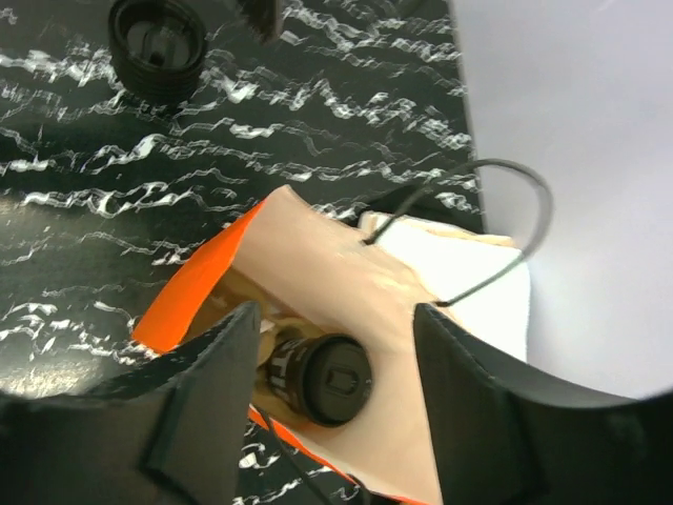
Operator: How far from pixel (546, 249) is pixel (38, 60)?
(a) 41.1 inches
(b) 99.4 inches
(c) 63.9 inches
(d) 26.4 inches
Robot: d
Operator: From this vantage point, how far off is pixel (546, 249)?
(a) 34.0 inches
(b) 24.1 inches
(c) 67.9 inches
(d) 48.1 inches
Robot: b
Operator: Looking at this photo, what's the depth of pixel (178, 42)?
(a) 16.6 inches
(b) 3.7 inches
(c) 7.8 inches
Robot: a
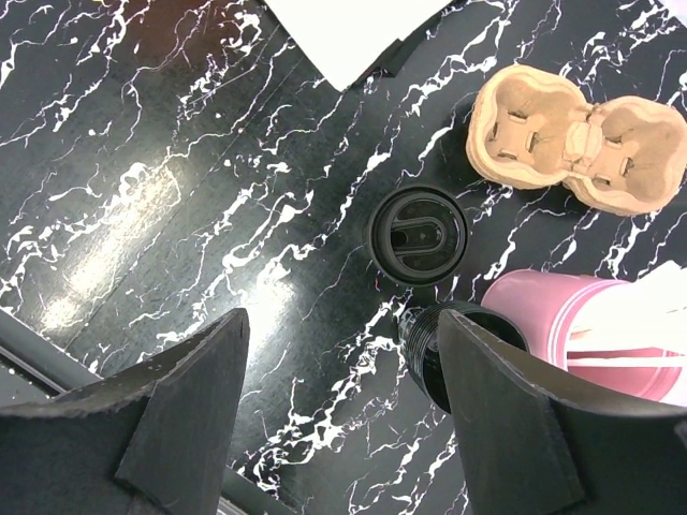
Operator: How far from pixel (560, 81) is pixel (425, 379)?
(a) 12.0 inches
(b) 3.9 inches
(c) 6.8 inches
Robot: a
Operator: From this vantage point, how far off is pixel (425, 379)?
(a) 13.0 inches
(b) 61.2 inches
(c) 28.2 inches
(d) 132.9 inches
Robot: a
Operator: Looking at this photo, what's the depth of pixel (14, 318)?
(a) 8.0 inches
(b) 3.8 inches
(c) 16.6 inches
(d) 34.5 inches
Robot: c
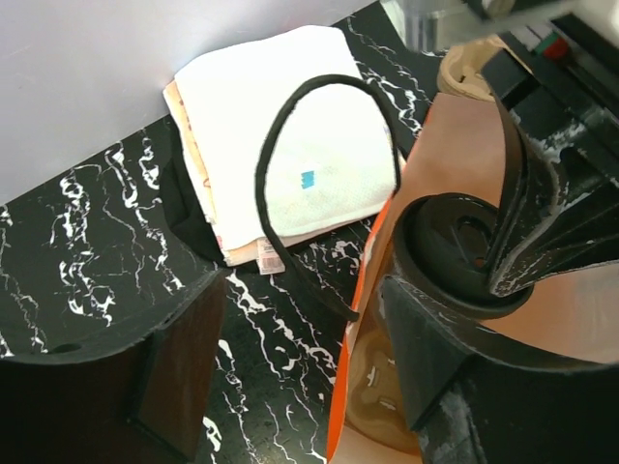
Operator: How far from pixel (311, 151) is pixel (422, 351)?
(a) 10.7 inches
(b) 15.9 inches
Robot: b
Operator: From this vantage point, how far off is pixel (311, 151)?
(a) 4.0 inches
(b) 8.7 inches
(c) 18.9 inches
Robot: c
Operator: Looking at this photo, what's the depth of pixel (185, 156)?
(a) 12.9 inches
(b) 19.5 inches
Robot: b
